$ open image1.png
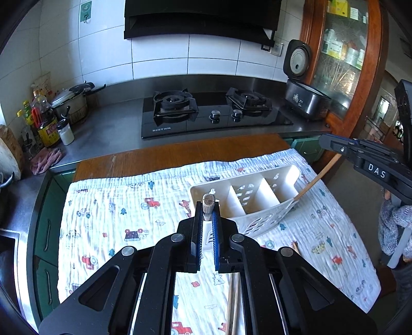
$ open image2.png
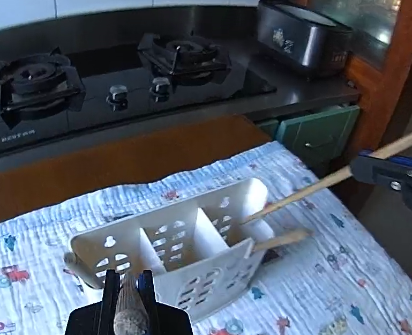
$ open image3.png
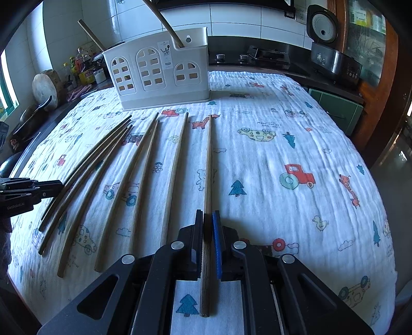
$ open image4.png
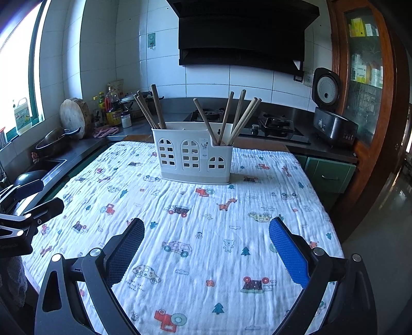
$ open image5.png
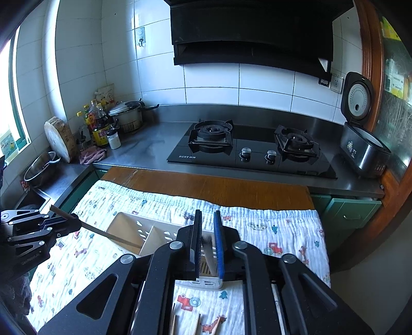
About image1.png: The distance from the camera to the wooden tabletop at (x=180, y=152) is 49 centimeters.
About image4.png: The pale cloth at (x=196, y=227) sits 29 centimeters from the camera.
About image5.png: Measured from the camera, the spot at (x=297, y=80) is 68 centimeters away.
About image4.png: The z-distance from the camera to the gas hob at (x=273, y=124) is 86 centimeters.
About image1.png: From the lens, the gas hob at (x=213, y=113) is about 66 centimeters away.
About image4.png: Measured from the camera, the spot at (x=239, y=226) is 29 centimeters away.
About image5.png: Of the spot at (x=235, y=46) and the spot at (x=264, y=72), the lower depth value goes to the spot at (x=235, y=46).
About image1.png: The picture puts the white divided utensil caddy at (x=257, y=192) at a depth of 28 centimeters.
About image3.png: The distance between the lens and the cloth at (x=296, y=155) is 17 centimeters.
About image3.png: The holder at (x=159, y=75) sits 23 centimeters from the camera.
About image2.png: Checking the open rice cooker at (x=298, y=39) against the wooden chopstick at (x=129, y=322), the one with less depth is the wooden chopstick.
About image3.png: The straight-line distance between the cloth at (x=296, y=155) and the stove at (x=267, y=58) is 77 centimeters.
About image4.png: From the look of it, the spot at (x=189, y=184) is 41 centimeters from the camera.
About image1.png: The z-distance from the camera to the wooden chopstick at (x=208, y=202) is 10 centimeters.
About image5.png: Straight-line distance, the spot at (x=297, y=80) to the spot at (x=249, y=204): 79 centimeters.
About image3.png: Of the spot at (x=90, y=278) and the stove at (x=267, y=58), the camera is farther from the stove at (x=267, y=58).
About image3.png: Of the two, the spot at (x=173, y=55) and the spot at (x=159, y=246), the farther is the spot at (x=173, y=55).
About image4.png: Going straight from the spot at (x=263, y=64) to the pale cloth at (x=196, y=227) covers 111 centimeters.
